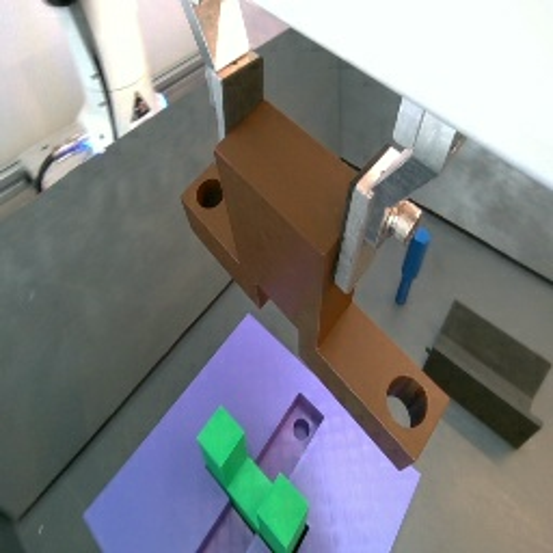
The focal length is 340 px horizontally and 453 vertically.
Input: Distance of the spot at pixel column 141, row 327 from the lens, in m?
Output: Estimated at 0.438m.
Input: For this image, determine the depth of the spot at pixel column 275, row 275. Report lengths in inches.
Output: 7.0in from the camera.
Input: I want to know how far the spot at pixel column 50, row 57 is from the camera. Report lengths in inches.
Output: Roughly 27.9in from the viewpoint.
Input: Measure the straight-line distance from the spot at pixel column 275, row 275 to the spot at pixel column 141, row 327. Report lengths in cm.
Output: About 31.3cm apart.
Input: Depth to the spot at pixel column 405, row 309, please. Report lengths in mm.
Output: Estimated at 493mm.
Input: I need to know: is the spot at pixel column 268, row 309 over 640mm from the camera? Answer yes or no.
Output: no
